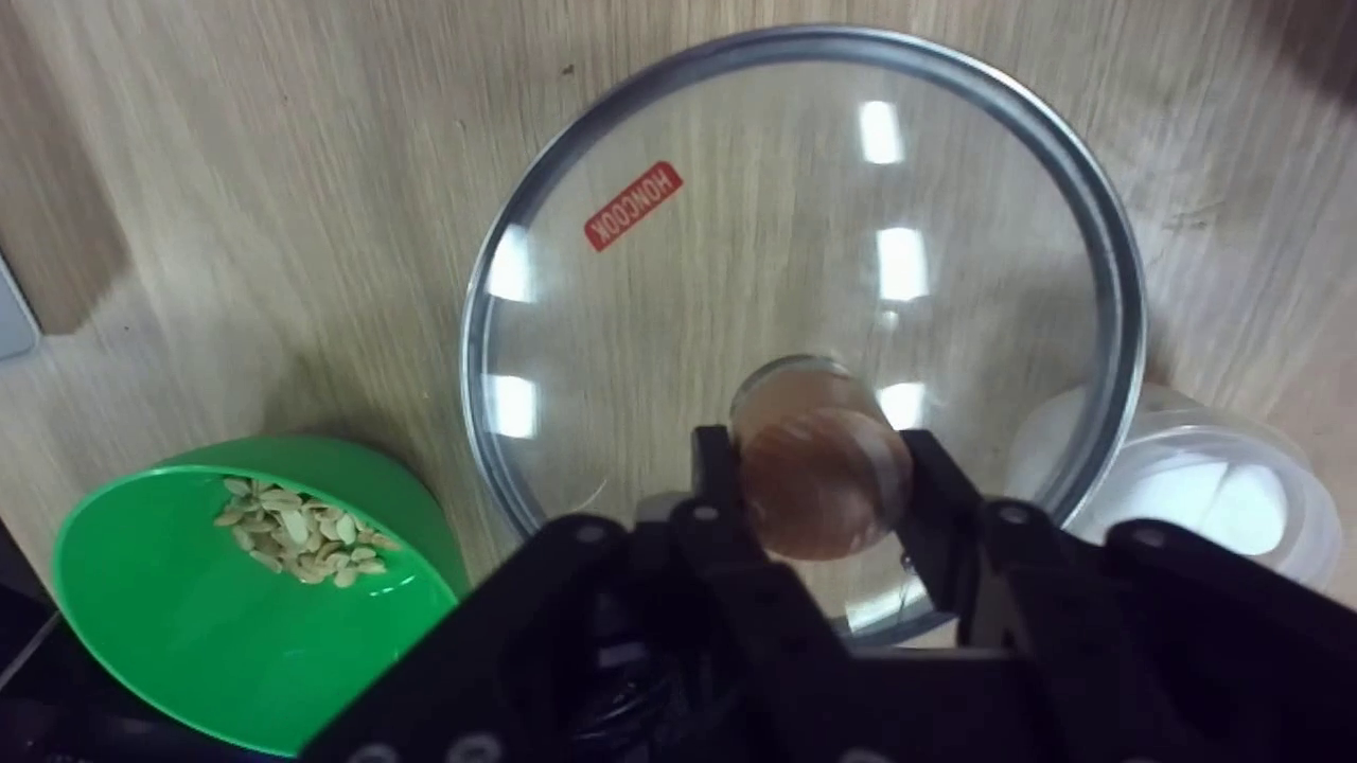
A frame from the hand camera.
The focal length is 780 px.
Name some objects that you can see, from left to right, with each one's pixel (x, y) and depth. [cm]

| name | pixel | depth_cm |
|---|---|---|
| green bowl | [235, 651] | 33.1 |
| clear plastic cup | [1237, 482] | 25.6 |

